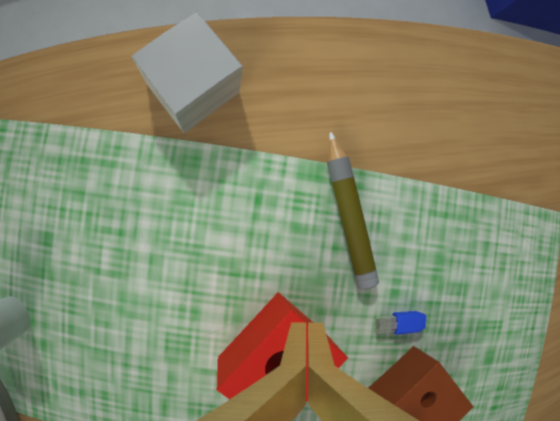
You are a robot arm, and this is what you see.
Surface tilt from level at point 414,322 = 1 deg
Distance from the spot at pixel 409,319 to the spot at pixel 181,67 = 24 cm
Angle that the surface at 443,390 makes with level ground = 0 deg
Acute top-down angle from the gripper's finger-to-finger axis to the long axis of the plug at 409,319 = 2 deg
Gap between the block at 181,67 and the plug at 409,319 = 20 cm
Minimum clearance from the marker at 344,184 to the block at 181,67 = 7 cm
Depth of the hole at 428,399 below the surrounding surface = 1 cm
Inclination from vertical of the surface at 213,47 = 90 deg
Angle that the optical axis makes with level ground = 82 deg
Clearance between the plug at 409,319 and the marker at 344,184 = 3 cm
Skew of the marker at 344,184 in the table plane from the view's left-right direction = 76 deg
